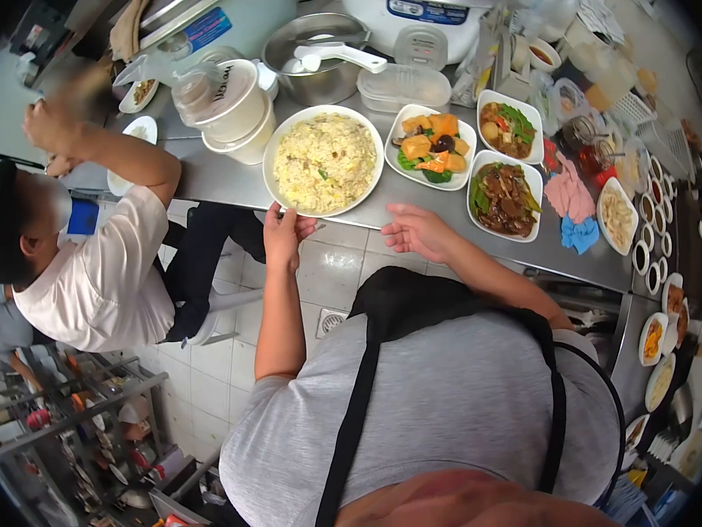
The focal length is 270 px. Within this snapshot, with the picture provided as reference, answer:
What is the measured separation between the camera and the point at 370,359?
219 mm

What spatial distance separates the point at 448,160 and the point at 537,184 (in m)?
0.19

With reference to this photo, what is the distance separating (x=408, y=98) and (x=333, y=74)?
146mm

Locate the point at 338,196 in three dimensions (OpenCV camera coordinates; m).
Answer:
(-0.019, -0.106, 0.422)

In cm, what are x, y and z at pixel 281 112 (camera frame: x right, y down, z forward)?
(-14.2, -30.9, 47.7)

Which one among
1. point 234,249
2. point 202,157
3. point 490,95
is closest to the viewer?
point 490,95

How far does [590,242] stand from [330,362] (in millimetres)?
569

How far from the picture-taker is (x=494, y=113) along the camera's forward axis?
16.28 inches

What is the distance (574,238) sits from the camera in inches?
16.20

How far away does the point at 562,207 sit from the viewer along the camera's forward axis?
41.5cm

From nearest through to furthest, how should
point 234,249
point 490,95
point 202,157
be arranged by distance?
point 490,95 < point 202,157 < point 234,249

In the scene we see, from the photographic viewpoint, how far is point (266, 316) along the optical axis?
14.99 inches

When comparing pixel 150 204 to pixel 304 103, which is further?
pixel 304 103

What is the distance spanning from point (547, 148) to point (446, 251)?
14.99 inches

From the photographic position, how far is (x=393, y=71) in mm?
400

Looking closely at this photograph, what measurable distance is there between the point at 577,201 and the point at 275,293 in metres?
0.60

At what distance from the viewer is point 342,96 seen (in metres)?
0.45

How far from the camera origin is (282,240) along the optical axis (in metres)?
0.38

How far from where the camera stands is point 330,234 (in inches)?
50.79

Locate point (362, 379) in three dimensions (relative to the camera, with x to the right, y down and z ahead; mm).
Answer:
(9, 94, 205)

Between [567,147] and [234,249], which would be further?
[234,249]

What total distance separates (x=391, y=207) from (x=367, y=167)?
7.5cm
